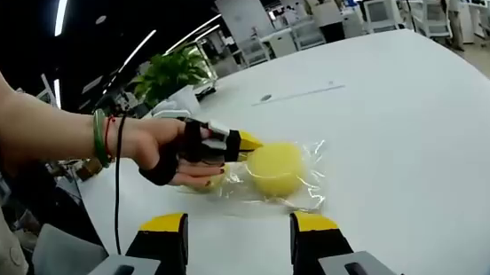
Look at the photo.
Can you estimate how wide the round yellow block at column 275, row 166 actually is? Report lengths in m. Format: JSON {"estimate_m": 0.079}
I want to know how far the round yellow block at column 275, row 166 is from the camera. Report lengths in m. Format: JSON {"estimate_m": 0.250}
